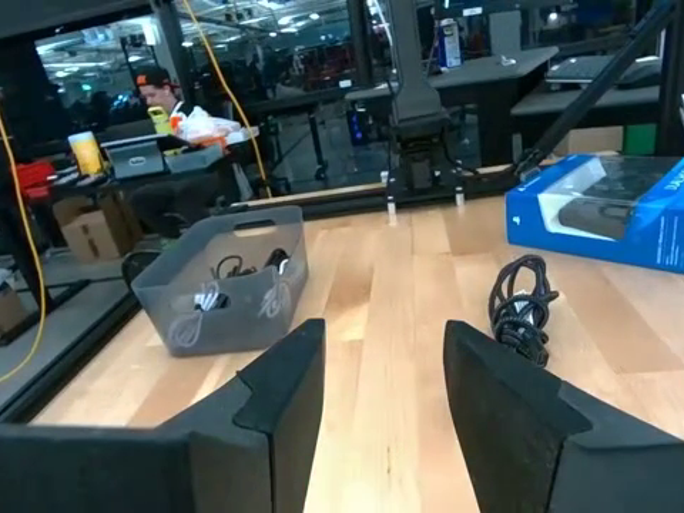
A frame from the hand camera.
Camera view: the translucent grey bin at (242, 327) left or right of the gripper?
Hmm, left.

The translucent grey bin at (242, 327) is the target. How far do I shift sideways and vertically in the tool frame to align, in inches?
You'd move 4.1 in to the left and 5.9 in down.

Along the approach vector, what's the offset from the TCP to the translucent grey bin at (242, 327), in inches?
About 11.4 in.

